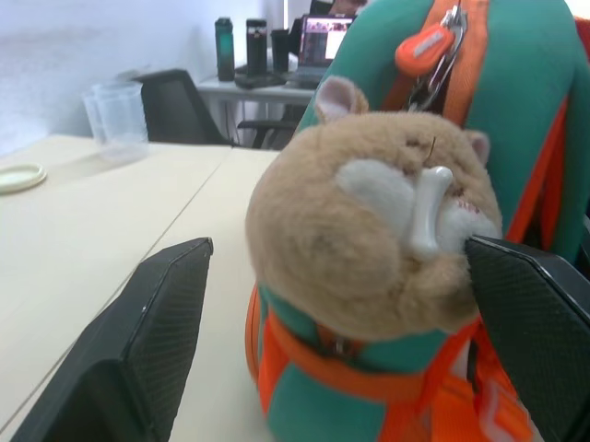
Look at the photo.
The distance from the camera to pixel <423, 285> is 9 cm.
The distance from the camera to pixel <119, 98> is 63 cm.
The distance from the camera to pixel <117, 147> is 67 cm.
